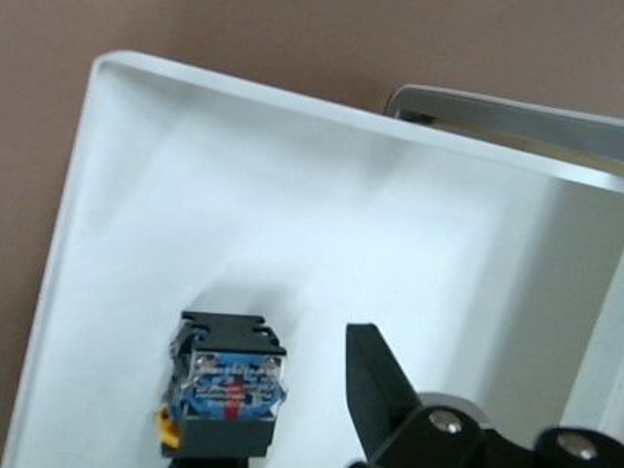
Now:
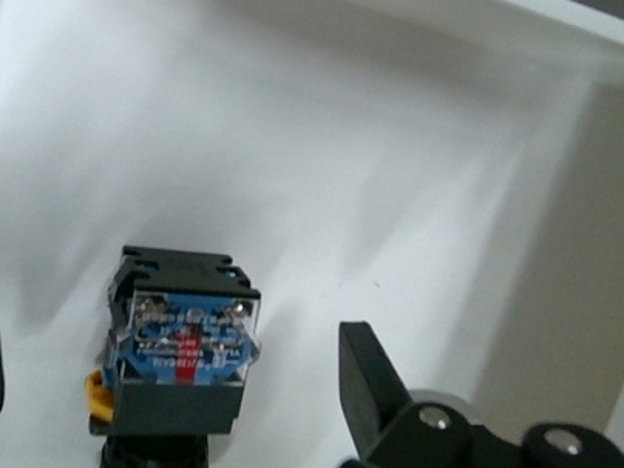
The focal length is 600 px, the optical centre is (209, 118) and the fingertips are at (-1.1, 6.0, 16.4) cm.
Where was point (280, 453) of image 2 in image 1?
out of view
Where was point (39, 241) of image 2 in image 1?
[119, 311]
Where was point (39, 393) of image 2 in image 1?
[119, 423]
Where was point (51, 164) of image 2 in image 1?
[129, 253]
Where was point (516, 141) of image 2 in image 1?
[488, 232]
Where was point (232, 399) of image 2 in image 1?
[266, 430]
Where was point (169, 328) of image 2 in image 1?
[219, 378]
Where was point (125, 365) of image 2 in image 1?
[187, 405]
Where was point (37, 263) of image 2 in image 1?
[118, 327]
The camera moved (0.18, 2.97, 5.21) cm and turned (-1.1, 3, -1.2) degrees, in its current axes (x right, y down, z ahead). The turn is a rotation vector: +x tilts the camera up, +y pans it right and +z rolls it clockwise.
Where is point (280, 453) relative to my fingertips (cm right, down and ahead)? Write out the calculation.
Match in image 1: out of view, so can't triangulate
Depth ~ 20.5 cm
Right of the camera ~ 2.5 cm
Down from the camera ~ 11.6 cm
Offset = (right, down, depth) - fingertips = (2.5, 11.6, 20.5) - (-1.1, 6.0, 16.4) = (3.6, 5.6, 4.1) cm
Would closing now pinch that exact spot? no
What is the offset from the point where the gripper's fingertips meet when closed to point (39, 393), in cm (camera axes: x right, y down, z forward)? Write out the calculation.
Match in image 1: (119, 423)
Lens distortion: small
Corrected for the turn = (119, 423) rotated by (1.1, -3, 1.2) degrees = (81, 409)
Shift in x = 81 - 39 = 42 px
Pixels from centre = 81 - 209 = -128 px
Depth = (focal length * move right - pixels from centre * move ahead) / shift = (600 * 0.18 - (-128) * 5.21) / 42 = (108 - (-666.88)) / 42 = 774.88 / 42 = 18.4 cm
Right of the camera = (x - centre x) * depth / focal length = (39 - 209) * 18.4 / 600 = -5.2 cm
Down from the camera = (y - centre y) * depth / focal length = (393 - 118) * 18.4 / 600 = 8.4 cm
Offset = (right, down, depth) - fingertips = (-5.2, 8.4, 18.4) - (-1.1, 6.0, 16.4) = (-4.1, 2.4, 2.0) cm
Would closing now pinch that exact spot? no
